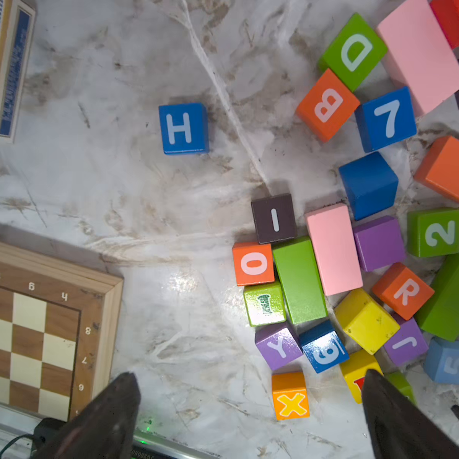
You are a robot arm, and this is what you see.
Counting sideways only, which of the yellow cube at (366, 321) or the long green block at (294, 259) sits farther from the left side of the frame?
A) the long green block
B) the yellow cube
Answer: B) the yellow cube
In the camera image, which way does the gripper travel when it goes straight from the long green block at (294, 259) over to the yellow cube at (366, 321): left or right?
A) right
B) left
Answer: A) right
